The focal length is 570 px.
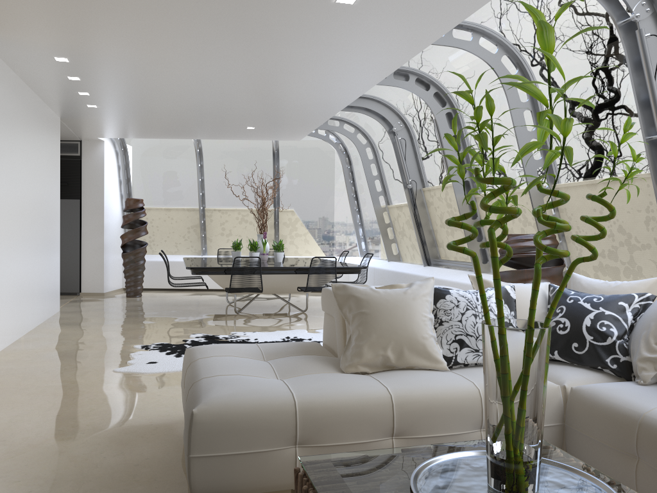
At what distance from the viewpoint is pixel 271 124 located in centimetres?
887

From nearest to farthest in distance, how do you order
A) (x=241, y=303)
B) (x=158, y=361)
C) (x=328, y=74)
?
(x=158, y=361) < (x=328, y=74) < (x=241, y=303)

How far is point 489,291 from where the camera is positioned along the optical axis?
10.9ft

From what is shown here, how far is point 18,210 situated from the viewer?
629 centimetres

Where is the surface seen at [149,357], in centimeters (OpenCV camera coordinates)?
(-170, 106, 540)

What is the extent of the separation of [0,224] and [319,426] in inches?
181

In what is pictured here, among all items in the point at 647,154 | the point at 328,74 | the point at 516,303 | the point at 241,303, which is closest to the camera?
the point at 516,303

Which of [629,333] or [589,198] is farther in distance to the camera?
[629,333]

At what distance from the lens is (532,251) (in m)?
4.83

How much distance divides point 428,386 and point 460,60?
182 inches

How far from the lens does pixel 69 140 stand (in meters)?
10.6

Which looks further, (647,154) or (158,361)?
(158,361)

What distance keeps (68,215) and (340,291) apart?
8.87 meters

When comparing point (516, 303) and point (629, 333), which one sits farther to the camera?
point (516, 303)

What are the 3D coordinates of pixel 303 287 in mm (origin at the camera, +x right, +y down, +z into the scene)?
(-342, 572, 7867)

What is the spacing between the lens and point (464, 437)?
8.92ft

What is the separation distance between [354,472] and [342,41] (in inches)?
159

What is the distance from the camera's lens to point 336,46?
5.14m

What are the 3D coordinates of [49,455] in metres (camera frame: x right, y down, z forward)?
(-1.50, 1.12, 3.05)

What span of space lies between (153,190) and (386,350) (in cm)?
979

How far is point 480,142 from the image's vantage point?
1.56m

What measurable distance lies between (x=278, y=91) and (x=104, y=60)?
1996 millimetres

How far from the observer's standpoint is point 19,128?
6.32 m
